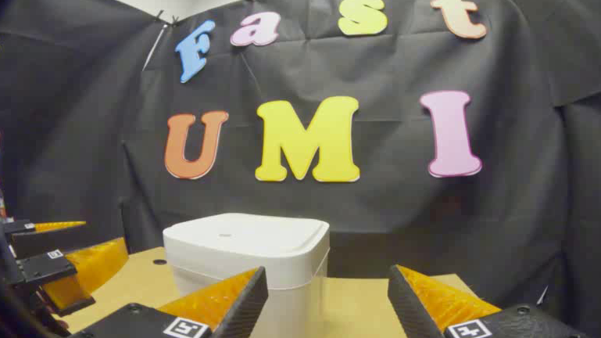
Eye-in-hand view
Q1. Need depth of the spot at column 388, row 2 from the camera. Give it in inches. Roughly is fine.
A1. 29 inches or so.

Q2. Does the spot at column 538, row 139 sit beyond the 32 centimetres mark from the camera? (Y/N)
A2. Y

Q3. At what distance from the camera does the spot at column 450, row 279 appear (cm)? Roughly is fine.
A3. It's 58 centimetres away.

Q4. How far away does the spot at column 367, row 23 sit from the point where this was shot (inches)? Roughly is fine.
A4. Roughly 30 inches from the viewpoint.

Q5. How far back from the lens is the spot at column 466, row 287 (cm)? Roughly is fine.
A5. It's about 52 centimetres away.

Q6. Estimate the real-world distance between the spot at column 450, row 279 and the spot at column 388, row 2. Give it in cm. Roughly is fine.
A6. Just about 116 centimetres.

